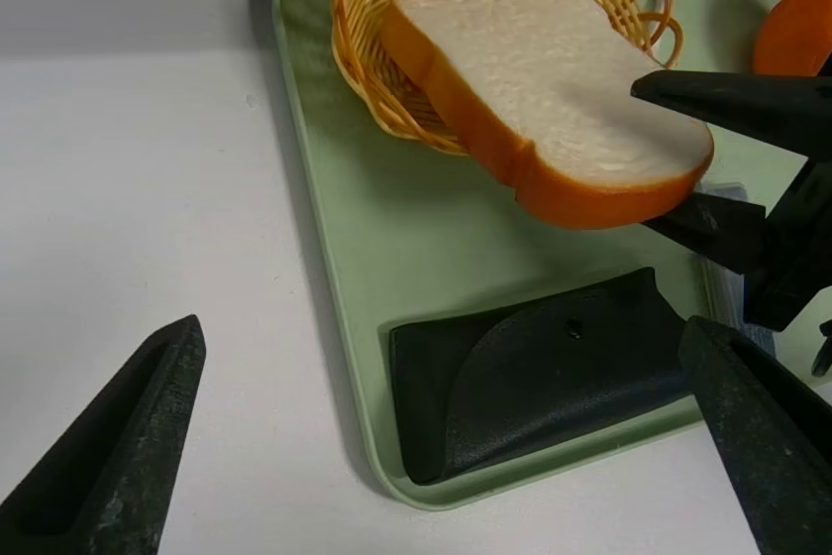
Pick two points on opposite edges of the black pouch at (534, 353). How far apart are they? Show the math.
Physical size ~ 6.5 cm
Endpoints: (522, 303), (556, 443)
Apparent size = sqrt((556 - 522)**2 + (443 - 303)**2) = 144 px
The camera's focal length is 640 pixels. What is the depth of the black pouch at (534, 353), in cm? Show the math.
Depth = focal length * physical size / apparent size = 640 * 6.5 / 144 = 28.9 cm
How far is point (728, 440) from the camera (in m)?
0.103
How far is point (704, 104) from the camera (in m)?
0.223
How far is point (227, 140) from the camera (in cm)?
28.4
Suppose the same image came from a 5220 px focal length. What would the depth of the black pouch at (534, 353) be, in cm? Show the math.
Depth = focal length * physical size / apparent size = 5220 * 6.5 / 144 = 235.6 cm
